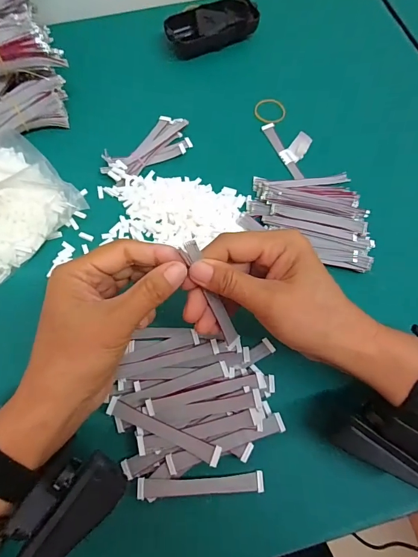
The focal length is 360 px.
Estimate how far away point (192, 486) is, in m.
0.25
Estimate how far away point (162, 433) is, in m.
0.26
